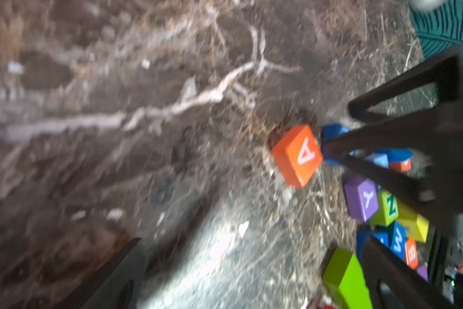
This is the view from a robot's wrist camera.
Q1. Suppose a light puff of air blows the block at <296, 153> slightly toward the camera's left. Do the block at <296, 153> and the blue cube at <396, 231> end up further apart or closer together?
A1. further apart

Q2. Shove the block at <296, 153> toward the blue cube at <396, 231>: does it go left or right in this picture?
A2. right

Q3. Advising a photographer using on-camera flash on two matching objects: which risks being underexposed, the blue cube at <396, 231> or the block at <296, 153>?
A3. the blue cube

